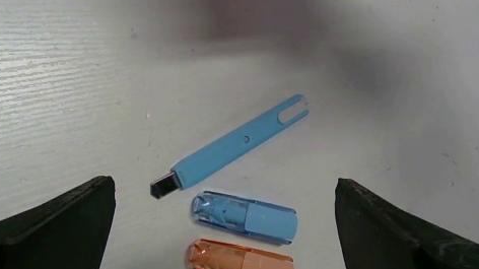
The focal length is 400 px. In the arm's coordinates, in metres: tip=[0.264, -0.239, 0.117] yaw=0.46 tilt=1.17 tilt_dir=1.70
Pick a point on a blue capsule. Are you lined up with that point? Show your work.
Blue capsule: at (245, 216)
Spot straight below the gripper: (118, 194)
Error right in the picture ≈ 0.083 m
Error up in the picture ≈ -0.013 m
Picture right, in the arm's axes = (cos(yaw), sin(yaw)) = (cos(0.46), sin(0.46)) = (0.896, 0.444)
Picture up, in the arm's axes = (-sin(yaw), cos(yaw)) = (-0.444, 0.896)
Move = error right · picture right + error up · picture up = 0.083 · (0.896, 0.444) + (-0.013) · (-0.444, 0.896) = (0.080, 0.025) m
Target = tip + move = (0.264, -0.239) + (0.080, 0.025) = (0.344, -0.214) m
Distance to move = √(0.080² + 0.025²) = 0.084 m
Lined up (within 0.02 m)? 0.084 ≥ 0.02, so no
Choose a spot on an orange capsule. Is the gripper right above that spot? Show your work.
Orange capsule: at (241, 265)
Spot straight below the gripper: (118, 194)
Error right in the picture ≈ 0.082 m
Error up in the picture ≈ -0.045 m
Picture right, in the arm's axes = (cos(yaw), sin(yaw)) = (cos(0.46), sin(0.46)) = (0.896, 0.444)
Picture up, in the arm's axes = (-sin(yaw), cos(yaw)) = (-0.444, 0.896)
Move = error right · picture right + error up · picture up = 0.082 · (0.896, 0.444) + (-0.045) · (-0.444, 0.896) = (0.093, -0.004) m
Target = tip + move = (0.264, -0.239) + (0.093, -0.004) = (0.357, -0.243) m
Distance to move = √(0.093² + (-0.004)²) = 0.093 m
Lined up (within 0.02 m)? 0.093 ≥ 0.02, so no
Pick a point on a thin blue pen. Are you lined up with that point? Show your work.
Thin blue pen: at (234, 147)
Spot straight below the gripper: (118, 194)
Error right in the picture ≈ 0.077 m
Error up in the picture ≈ 0.033 m
Picture right, in the arm's axes = (cos(yaw), sin(yaw)) = (cos(0.46), sin(0.46)) = (0.896, 0.444)
Picture up, in the arm's axes = (-sin(yaw), cos(yaw)) = (-0.444, 0.896)
Move = error right · picture right + error up · picture up = 0.077 · (0.896, 0.444) + 0.033 · (-0.444, 0.896) = (0.054, 0.064) m
Target = tip + move = (0.264, -0.239) + (0.054, 0.064) = (0.318, -0.175) m
Distance to move = √(0.054² + 0.064²) = 0.084 m
Lined up (within 0.02 m)? 0.084 ≥ 0.02, so no
